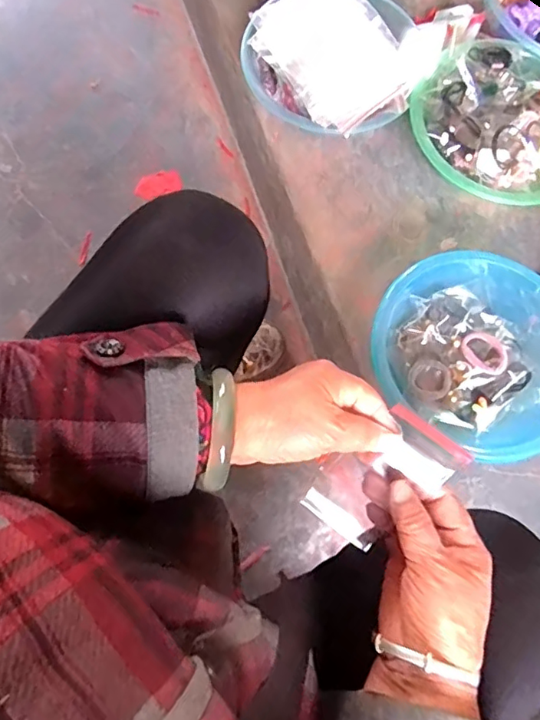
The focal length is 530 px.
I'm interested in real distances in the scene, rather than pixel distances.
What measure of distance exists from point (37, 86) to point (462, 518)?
37.83 inches

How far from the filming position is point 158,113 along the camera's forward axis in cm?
91.4

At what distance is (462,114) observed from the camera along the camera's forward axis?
25.04 inches

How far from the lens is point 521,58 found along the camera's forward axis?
0.658 metres

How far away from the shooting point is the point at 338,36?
61.1 cm

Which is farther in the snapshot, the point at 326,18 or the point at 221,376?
the point at 326,18

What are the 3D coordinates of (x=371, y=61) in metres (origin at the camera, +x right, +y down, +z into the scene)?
(0.125, -0.367, 0.617)

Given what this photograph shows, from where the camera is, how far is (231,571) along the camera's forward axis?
0.375 meters

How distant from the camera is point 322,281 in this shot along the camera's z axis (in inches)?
26.40

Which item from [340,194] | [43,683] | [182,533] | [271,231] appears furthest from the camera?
[271,231]

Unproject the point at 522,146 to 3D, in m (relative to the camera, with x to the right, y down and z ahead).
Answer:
(0.304, -0.259, 0.628)

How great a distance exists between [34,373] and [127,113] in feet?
2.541

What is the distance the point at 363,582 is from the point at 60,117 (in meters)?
0.880

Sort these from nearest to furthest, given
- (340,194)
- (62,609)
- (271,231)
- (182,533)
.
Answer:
(62,609), (182,533), (340,194), (271,231)

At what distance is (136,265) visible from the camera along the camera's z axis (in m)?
0.353

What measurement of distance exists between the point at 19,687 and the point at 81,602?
37mm

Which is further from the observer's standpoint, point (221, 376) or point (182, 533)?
point (182, 533)

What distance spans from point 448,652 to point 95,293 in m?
0.312

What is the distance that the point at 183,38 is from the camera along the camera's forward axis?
94.9 cm

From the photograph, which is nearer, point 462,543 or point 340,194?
point 462,543

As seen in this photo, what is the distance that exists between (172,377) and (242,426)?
0.170 feet

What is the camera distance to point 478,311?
0.639m

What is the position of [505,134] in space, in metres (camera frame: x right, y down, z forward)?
(0.286, -0.277, 0.632)
